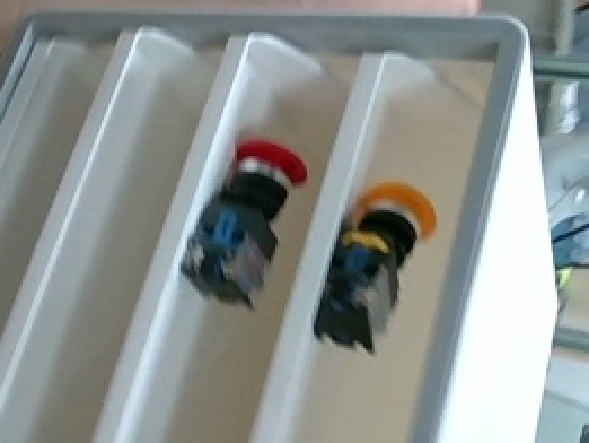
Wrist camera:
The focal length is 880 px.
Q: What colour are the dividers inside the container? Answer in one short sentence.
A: The dividers are white.
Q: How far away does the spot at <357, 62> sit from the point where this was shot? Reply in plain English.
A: It's 0.44 m away.
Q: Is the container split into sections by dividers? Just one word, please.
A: Yes
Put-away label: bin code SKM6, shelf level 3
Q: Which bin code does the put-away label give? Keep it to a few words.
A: Bin code SKM6
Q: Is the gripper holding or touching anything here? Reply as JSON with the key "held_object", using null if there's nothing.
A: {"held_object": null}
